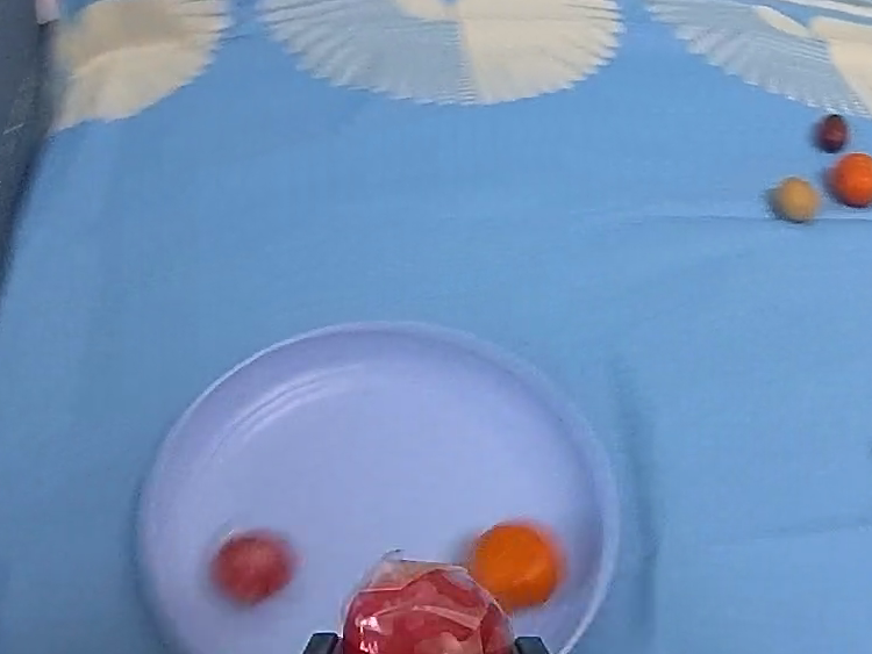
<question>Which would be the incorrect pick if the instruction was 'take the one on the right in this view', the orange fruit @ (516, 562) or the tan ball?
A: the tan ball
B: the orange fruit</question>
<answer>B: the orange fruit</answer>
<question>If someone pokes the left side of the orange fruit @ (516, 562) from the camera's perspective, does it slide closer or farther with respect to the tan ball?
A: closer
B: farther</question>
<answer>A: closer</answer>
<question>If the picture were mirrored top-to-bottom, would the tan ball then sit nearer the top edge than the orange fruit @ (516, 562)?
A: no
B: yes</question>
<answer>A: no</answer>
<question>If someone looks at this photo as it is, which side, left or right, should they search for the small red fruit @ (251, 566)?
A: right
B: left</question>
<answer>B: left</answer>
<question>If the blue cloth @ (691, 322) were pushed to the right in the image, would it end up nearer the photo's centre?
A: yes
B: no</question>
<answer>B: no</answer>
